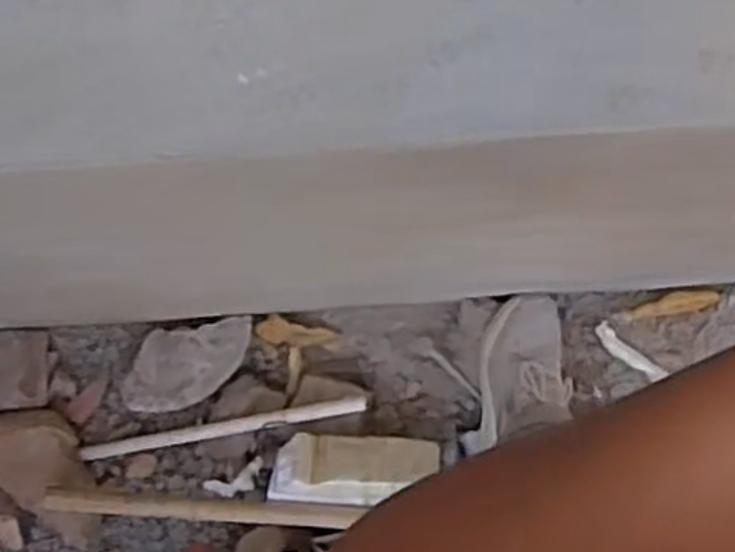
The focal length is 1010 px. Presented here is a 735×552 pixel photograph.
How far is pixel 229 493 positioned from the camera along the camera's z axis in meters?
1.469

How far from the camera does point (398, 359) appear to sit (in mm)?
1441

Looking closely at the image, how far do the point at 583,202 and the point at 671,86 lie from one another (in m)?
0.876

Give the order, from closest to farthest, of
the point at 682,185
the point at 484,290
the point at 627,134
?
1. the point at 627,134
2. the point at 682,185
3. the point at 484,290

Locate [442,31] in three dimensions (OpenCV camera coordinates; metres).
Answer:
(0.032, -0.100, 0.419)

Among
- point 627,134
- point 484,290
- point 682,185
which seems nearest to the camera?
point 627,134

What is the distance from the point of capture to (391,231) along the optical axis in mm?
1383

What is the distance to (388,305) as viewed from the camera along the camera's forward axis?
1419 mm

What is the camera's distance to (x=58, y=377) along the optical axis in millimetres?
1456

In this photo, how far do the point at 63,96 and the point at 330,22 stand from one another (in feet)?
0.372

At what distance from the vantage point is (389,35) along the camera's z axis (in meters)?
0.424

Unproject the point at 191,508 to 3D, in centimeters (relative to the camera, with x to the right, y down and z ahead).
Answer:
(-23.1, 30.9, 136.1)

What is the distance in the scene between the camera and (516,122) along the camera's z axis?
0.409 m

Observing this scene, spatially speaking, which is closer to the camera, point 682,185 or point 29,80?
point 29,80

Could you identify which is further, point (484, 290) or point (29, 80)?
point (484, 290)

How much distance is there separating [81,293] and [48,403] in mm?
159

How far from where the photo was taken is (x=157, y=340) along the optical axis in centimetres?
144.4

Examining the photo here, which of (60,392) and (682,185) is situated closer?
(682,185)

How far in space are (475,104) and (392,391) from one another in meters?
1.064

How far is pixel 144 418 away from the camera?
147.4 centimetres

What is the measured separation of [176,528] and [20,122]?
113.7cm

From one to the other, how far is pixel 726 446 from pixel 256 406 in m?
1.216

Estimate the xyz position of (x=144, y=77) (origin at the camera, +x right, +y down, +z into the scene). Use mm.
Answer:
(-90, -81, 432)
